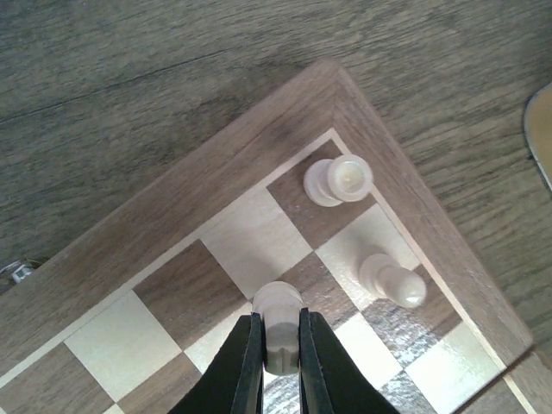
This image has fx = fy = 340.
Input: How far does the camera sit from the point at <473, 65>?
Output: 15.8 centimetres
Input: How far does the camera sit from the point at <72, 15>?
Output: 14.0 centimetres
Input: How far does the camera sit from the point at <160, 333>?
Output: 12.4 centimetres
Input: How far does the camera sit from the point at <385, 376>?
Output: 13.2 centimetres
